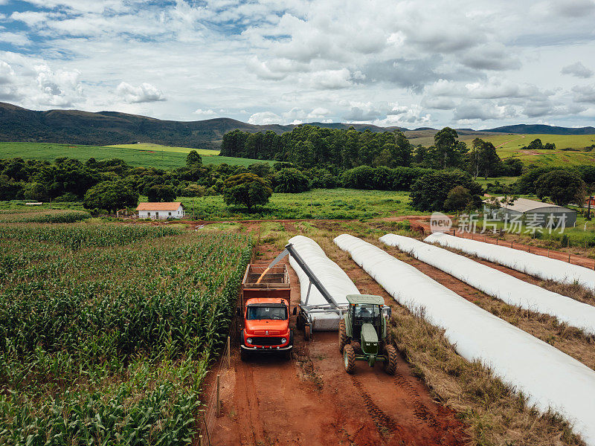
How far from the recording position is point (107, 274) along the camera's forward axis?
18.1m

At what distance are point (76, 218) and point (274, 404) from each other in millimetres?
43833

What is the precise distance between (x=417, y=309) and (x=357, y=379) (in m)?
5.16

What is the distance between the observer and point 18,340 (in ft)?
36.6

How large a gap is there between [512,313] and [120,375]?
590 inches

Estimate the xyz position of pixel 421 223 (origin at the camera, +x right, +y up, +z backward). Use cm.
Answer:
(1522, -5, -4400)

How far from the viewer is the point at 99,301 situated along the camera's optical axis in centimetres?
1362

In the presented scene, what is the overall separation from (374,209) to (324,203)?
9.93 meters

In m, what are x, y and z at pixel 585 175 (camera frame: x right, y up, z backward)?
(59.72, 9.94, -74.19)

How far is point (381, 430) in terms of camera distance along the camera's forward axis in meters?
8.96

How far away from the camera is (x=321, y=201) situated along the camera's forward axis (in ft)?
214

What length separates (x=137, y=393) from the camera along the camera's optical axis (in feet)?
26.7

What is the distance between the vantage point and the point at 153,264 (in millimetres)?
20891

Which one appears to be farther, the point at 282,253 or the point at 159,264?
the point at 159,264

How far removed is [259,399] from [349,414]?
258 cm

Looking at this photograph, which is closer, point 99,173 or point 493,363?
point 493,363

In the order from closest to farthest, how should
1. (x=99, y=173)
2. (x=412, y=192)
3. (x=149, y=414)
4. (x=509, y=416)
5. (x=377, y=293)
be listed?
(x=149, y=414)
(x=509, y=416)
(x=377, y=293)
(x=412, y=192)
(x=99, y=173)

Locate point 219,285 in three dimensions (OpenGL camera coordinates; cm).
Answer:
(-362, -290, -1653)

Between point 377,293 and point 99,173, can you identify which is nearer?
point 377,293

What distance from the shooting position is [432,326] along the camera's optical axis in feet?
44.6

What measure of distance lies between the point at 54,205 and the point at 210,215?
2798 cm

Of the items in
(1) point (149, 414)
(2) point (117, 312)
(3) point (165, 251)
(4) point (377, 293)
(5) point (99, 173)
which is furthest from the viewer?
(5) point (99, 173)

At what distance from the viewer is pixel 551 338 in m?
13.0
